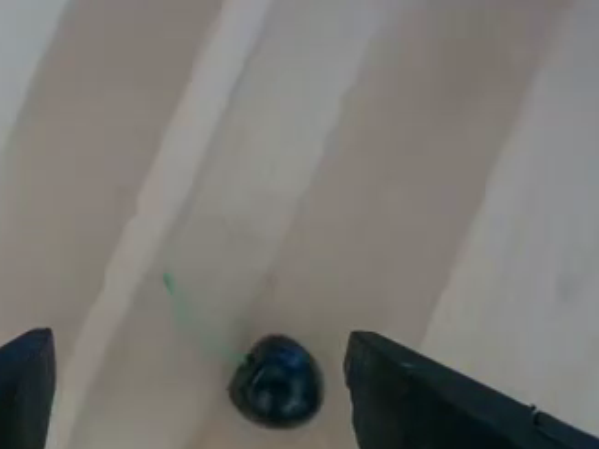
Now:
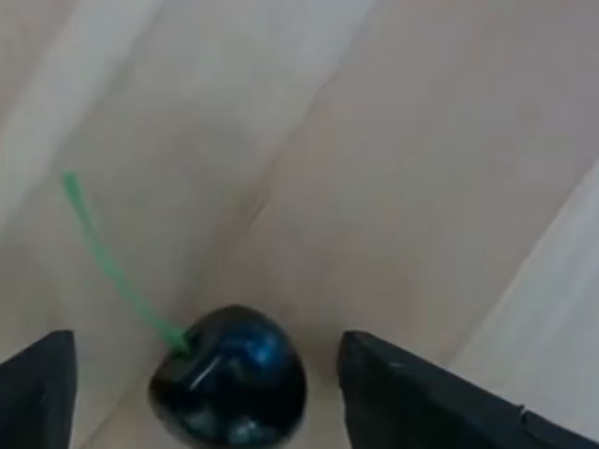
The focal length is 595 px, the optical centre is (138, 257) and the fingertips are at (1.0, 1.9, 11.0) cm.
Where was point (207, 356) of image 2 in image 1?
[260, 365]
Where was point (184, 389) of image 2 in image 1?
[249, 387]
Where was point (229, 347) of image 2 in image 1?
[273, 358]
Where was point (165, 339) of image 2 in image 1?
[233, 361]
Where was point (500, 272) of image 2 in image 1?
[433, 289]
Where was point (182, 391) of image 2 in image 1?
[248, 388]
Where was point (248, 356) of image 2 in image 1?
[285, 363]
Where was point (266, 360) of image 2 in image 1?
[297, 364]
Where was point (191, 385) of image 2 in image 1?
[253, 384]
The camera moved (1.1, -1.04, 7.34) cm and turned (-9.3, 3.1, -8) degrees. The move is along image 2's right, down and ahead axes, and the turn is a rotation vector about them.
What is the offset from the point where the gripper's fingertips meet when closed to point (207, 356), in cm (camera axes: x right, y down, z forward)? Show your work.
Same point in image 1: (260, 365)
Lens distortion: small
Corrected for the turn = (260, 365) rotated by (9.3, -3.1, 8) degrees = (216, 280)
Disparity in y = 280 - 356 = -76 px
Pixels from centre = 280 - 257 = 23 px
Depth = (focal length * move down - pixels from centre * move ahead) / disparity = (595 * (-1.04) - 23 * 7.34) / (-76) = (-618.8 - 168.82) / (-76) = -787.62 / (-76) = 10.4 cm
Right of the camera = (x - centre x) * depth / focal length = (207 - 138) * 10.4 / 595 = 1.2 cm
Down from the camera = (y - centre y) * depth / focal length = (356 - 257) * 10.4 / 595 = 1.7 cm
From the fingertips = (right, down, depth) - fingertips = (1.2, 1.7, 10.4) - (1.0, 1.9, 11.0) = (0.2, -0.2, -0.6) cm
Between the fingers? yes
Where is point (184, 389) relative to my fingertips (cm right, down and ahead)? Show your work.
Same point in image 1: (249, 387)
Lens distortion: small
Corrected for the turn = (249, 387) rotated by (9.3, -3.1, 8) degrees = (202, 300)
Disparity in y = 300 - 389 = -89 px
Pixels from centre = 300 - 257 = 43 px
Depth = (focal length * move down - pixels from centre * move ahead) / disparity = (595 * (-1.04) - 43 * 7.34) / (-89) = (-618.8 - 315.62) / (-89) = -934.42 / (-89) = 10.5 cm
Right of the camera = (x - centre x) * depth / focal length = (184 - 138) * 10.5 / 595 = 0.8 cm
Down from the camera = (y - centre y) * depth / focal length = (389 - 257) * 10.5 / 595 = 2.3 cm
From the fingertips = (right, down, depth) - fingertips = (0.8, 2.3, 10.5) - (1.0, 1.9, 11.0) = (-0.2, 0.4, -0.5) cm
Between the fingers? yes
